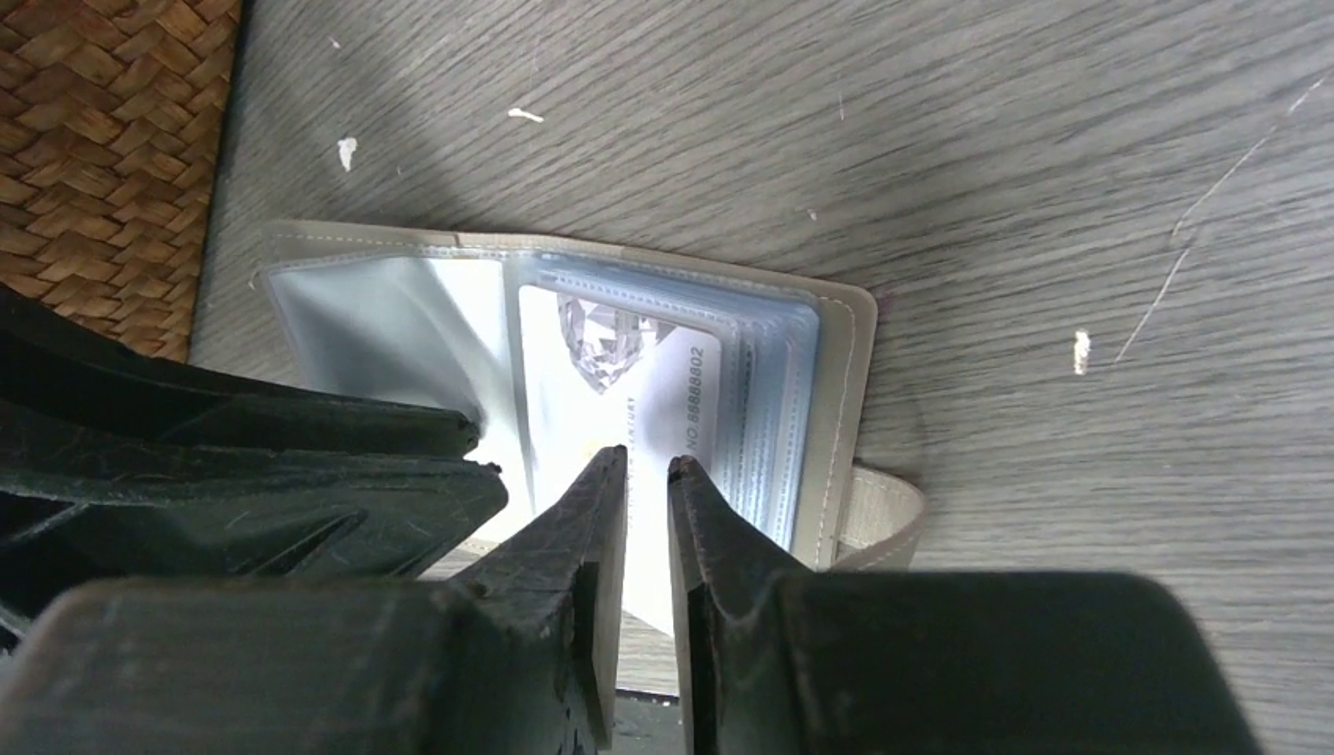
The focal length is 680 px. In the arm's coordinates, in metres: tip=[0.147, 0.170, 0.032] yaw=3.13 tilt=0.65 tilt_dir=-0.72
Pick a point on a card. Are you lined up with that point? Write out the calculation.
Card: pixel (619, 365)
Spot straight below the gripper: (676, 439)
Offset right in the image ≈ -0.016 m
Offset up in the image ≈ 0.015 m
Image right, in the arm's axes = (cos(yaw), sin(yaw)) = (cos(3.13), sin(3.13)) = (-1.000, 0.012)
Image up, in the arm's axes = (-sin(yaw), cos(yaw)) = (-0.012, -1.000)
Move = offset right × image right + offset up × image up = -0.016 × (-1.000, 0.012) + 0.015 × (-0.012, -1.000) = (0.016, -0.015) m
Goal = tip + move = (0.147, 0.170) + (0.016, -0.015) = (0.163, 0.155) m
Distance to move = √(0.016² + (-0.015)²) = 0.022 m
Lined up (within 0.02 m)? 0.022 ≥ 0.02, so no
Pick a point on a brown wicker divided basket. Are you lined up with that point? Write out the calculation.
Brown wicker divided basket: pixel (114, 63)
Spot straight below the gripper: (676, 439)
Offset right in the image ≈ -0.140 m
Offset up in the image ≈ 0.079 m
Image right, in the arm's axes = (cos(yaw), sin(yaw)) = (cos(3.13), sin(3.13)) = (-1.000, 0.012)
Image up, in the arm's axes = (-sin(yaw), cos(yaw)) = (-0.012, -1.000)
Move = offset right × image right + offset up × image up = -0.140 × (-1.000, 0.012) + 0.079 × (-0.012, -1.000) = (0.139, -0.081) m
Goal = tip + move = (0.147, 0.170) + (0.139, -0.081) = (0.286, 0.089) m
Distance to move = √(0.139² + (-0.081)²) = 0.161 m
Lined up (within 0.02 m)? 0.161 ≥ 0.02, so no
